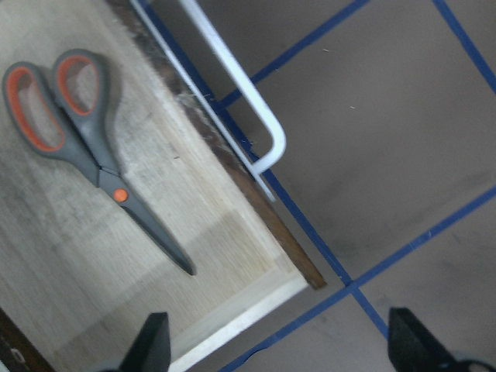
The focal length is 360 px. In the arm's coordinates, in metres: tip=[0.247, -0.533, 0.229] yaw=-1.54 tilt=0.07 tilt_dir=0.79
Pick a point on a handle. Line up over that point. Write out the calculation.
Handle: pixel (23, 75)
Spot straight below the gripper: (274, 263)
Error right in the image ≈ -0.180 m
Error up in the image ≈ 0.138 m
Image right, in the arm's axes = (cos(yaw), sin(yaw)) = (cos(-1.54), sin(-1.54)) = (0.031, -1.000)
Image up, in the arm's axes = (-sin(yaw), cos(yaw)) = (1.000, 0.031)
Move = error right × image right + error up × image up = -0.180 × (0.031, -1.000) + 0.138 × (1.000, 0.031) = (0.132, 0.184) m
Goal = tip + move = (0.247, -0.533) + (0.132, 0.184) = (0.379, -0.349) m
Distance to move = √(0.132² + 0.184²) = 0.226 m
Lined up to begin with (within 0.02 m)? 0.226 ≥ 0.02, so no
